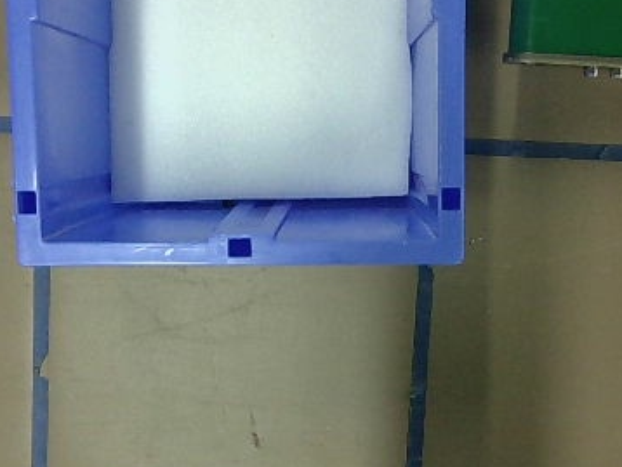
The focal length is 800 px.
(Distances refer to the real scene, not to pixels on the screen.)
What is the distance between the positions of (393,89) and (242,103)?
8.6cm

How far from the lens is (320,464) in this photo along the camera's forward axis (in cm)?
51.5

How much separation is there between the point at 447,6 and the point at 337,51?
0.112 m

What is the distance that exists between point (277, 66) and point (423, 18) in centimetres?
9.6

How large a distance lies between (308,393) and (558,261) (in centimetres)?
17.6

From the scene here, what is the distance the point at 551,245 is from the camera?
491 mm

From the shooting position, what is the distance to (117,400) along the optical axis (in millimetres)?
515

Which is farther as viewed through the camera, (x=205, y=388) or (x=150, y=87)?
(x=205, y=388)

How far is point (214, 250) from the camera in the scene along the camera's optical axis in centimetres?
35.7

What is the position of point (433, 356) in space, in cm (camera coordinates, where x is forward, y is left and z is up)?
(50.3, -7.7, -7.7)

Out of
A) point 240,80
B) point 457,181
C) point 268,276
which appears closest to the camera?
point 457,181

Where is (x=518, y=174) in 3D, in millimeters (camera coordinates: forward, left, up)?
(487, -127, 36)

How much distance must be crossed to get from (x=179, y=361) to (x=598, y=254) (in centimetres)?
26.9

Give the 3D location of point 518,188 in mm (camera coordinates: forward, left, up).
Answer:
(488, -127, 28)

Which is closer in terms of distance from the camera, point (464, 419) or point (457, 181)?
point (457, 181)

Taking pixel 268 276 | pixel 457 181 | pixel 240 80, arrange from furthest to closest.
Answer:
pixel 268 276 > pixel 240 80 > pixel 457 181

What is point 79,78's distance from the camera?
1.343 ft

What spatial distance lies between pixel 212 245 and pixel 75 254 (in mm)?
61

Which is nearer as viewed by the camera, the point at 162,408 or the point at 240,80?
the point at 240,80

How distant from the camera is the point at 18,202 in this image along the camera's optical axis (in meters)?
0.359

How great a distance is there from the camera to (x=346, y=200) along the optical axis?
1.544 feet

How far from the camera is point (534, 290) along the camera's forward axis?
0.495 metres

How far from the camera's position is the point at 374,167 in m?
0.457
